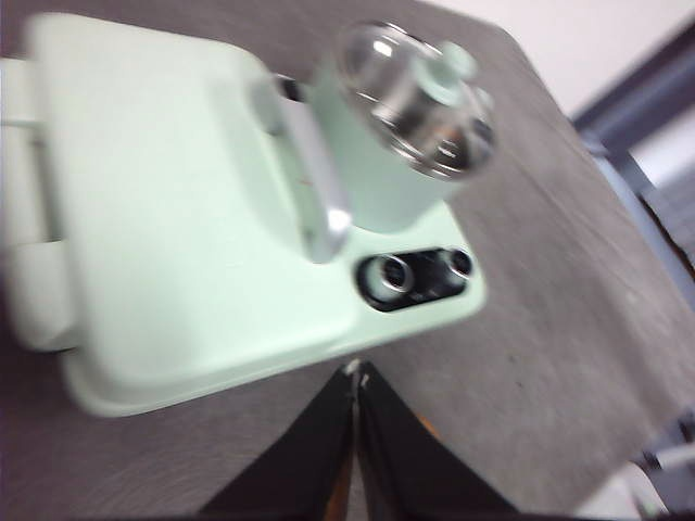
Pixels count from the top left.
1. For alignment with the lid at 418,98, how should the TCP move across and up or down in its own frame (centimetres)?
4.7 cm right and 5.5 cm up.
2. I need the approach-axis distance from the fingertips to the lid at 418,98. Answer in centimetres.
About 29.4 cm.
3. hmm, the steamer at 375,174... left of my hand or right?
Right.
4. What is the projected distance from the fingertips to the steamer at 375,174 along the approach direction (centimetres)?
About 26.3 cm.
